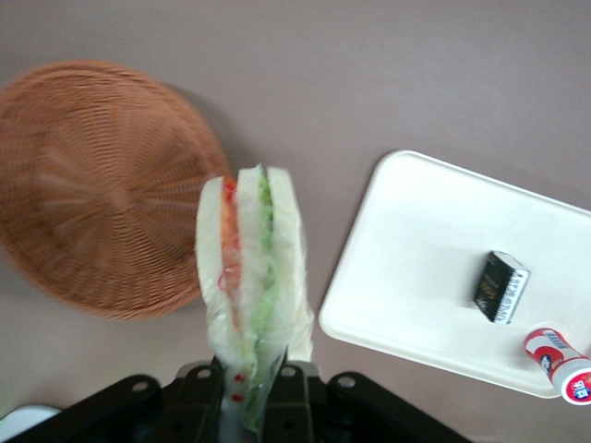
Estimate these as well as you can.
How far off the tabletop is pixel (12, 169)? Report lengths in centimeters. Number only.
3.2

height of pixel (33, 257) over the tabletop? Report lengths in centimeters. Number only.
4.4

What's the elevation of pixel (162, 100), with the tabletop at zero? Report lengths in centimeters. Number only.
4.7

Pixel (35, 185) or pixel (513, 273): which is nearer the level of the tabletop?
pixel (35, 185)

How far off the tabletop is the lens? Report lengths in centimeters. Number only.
42.4

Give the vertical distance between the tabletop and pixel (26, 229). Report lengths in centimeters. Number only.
3.3

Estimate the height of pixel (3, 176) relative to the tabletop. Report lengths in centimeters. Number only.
3.9

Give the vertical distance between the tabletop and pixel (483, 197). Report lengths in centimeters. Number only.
0.0

